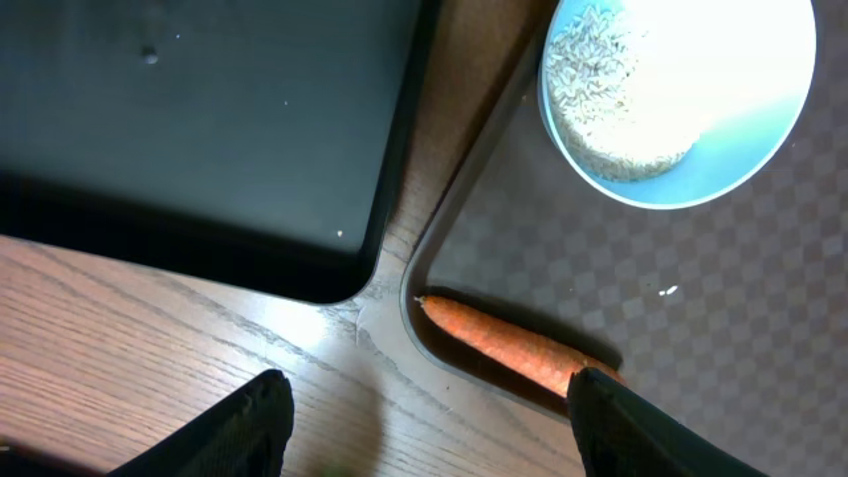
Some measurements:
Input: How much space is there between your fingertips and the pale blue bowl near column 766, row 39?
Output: About 22.3cm.
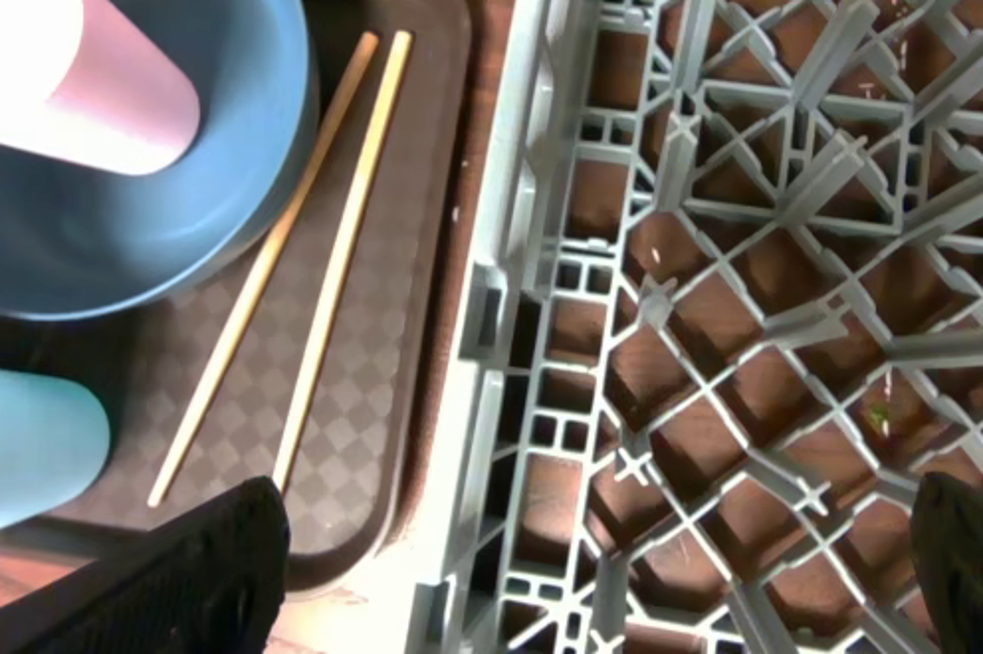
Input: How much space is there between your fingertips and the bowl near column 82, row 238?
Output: About 32.7cm.
